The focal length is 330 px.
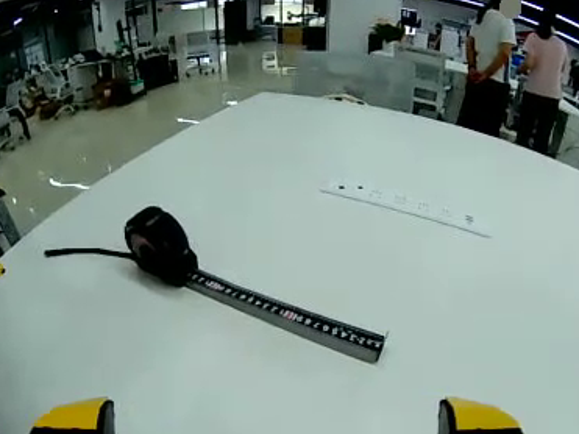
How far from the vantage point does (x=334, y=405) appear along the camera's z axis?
26.2 centimetres

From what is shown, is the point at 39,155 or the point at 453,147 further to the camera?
the point at 39,155

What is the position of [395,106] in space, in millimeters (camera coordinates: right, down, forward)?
(391, -414, 1138)

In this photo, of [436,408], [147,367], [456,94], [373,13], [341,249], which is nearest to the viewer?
[436,408]

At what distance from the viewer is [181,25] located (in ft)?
16.546

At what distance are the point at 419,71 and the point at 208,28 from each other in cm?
435.0

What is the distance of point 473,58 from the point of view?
7.293 feet

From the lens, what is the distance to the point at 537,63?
1.990 m

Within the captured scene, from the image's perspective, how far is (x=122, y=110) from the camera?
3.972 meters

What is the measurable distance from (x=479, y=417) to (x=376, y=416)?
20.7 centimetres

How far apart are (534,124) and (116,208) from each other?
3.114 metres

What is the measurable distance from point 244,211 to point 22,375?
0.396m

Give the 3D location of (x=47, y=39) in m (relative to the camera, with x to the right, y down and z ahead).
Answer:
(-4.217, -3.313, 4.082)

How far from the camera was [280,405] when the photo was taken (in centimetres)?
26.2

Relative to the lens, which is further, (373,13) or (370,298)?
(373,13)

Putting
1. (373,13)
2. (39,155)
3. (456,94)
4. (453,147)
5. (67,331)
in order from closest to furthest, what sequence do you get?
(67,331) → (453,147) → (456,94) → (39,155) → (373,13)

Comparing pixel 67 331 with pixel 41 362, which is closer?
pixel 41 362

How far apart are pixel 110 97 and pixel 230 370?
488.8 centimetres

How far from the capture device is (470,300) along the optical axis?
0.363m

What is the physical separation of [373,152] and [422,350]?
49.8cm

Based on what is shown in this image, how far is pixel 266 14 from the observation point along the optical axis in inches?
214.23

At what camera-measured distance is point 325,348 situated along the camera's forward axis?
0.314 metres

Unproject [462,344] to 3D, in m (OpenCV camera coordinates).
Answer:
(0.194, 0.136, 0.311)
